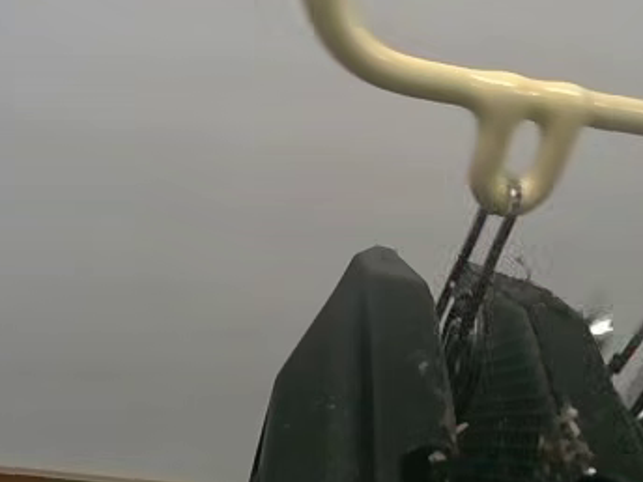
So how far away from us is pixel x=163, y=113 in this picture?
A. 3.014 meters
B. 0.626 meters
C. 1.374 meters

B

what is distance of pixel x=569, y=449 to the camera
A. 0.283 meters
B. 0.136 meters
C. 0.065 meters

C

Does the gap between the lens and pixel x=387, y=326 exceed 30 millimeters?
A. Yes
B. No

A

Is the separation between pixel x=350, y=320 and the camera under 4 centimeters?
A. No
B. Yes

A

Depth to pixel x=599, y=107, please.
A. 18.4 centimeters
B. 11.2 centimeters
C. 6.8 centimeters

B

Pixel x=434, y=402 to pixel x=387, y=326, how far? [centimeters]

1.1 centimeters

